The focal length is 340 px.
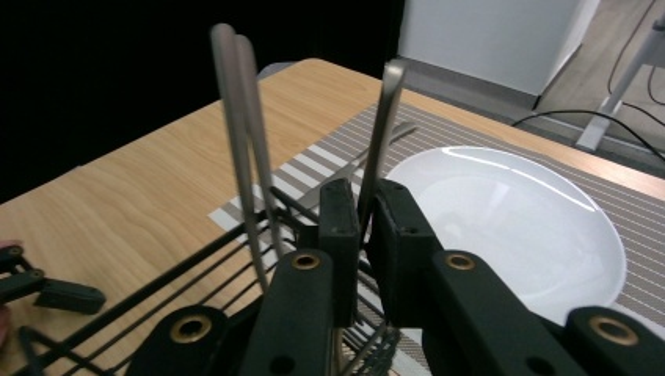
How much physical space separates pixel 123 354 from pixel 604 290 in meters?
0.35

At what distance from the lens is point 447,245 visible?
11.54 inches

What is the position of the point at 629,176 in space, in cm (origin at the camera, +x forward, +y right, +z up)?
(35.8, 31.7, 1.3)

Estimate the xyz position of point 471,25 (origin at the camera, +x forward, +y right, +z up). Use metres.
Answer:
(1.610, 0.667, 0.777)

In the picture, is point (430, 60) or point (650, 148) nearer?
point (650, 148)

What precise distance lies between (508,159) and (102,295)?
15.25 inches

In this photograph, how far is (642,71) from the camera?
186.7cm

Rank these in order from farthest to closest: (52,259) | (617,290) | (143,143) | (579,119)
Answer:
(579,119)
(143,143)
(52,259)
(617,290)

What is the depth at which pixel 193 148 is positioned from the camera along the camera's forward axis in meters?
0.41

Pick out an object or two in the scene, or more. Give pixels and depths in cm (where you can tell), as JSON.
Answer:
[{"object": "white plate", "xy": [541, 235], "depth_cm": 29.9}, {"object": "upright utensil handle", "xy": [381, 141]}]

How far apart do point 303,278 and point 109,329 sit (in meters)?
0.26

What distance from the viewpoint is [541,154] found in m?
0.39

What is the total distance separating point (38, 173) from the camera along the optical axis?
96.3cm

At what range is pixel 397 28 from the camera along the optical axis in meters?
1.80

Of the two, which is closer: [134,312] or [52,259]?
[134,312]

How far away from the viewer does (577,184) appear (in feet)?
1.15

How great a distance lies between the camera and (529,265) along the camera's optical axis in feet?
0.91

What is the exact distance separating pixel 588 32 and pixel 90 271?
3036 mm
